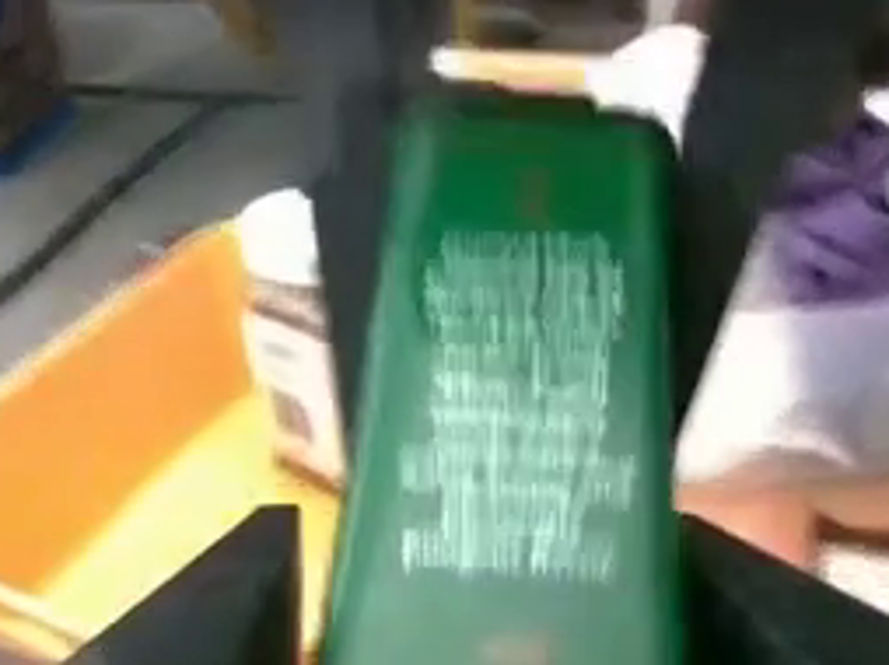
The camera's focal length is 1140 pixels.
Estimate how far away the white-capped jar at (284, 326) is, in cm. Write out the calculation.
Real size ≈ 11.0 cm
Opposite edges: (266, 192), (304, 473)
Size in the image = √((304 - 266)² + (473 - 192)²) = 284 px
Distance = focal length × real size / size in the image = 1140 × 11.0 / 284 = 44.2 cm
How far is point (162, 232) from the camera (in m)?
2.38
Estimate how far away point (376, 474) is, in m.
0.10
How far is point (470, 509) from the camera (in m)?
0.09
